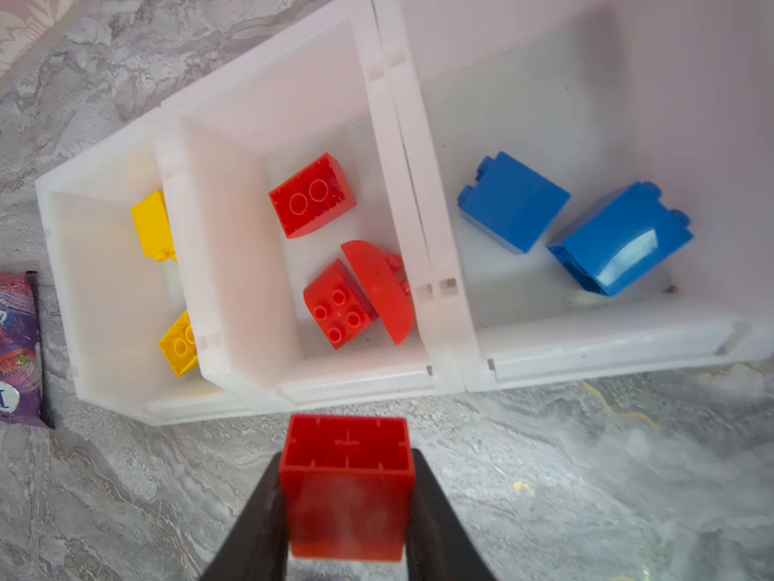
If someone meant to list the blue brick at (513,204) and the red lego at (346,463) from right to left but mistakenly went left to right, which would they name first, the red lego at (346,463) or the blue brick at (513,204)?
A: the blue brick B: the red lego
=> B: the red lego
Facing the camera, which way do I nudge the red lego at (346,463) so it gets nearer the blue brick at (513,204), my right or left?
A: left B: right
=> A: left
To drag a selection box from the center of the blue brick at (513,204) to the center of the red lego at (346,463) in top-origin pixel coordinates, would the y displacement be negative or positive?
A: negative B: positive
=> B: positive
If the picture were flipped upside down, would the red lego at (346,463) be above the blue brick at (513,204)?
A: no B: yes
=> B: yes
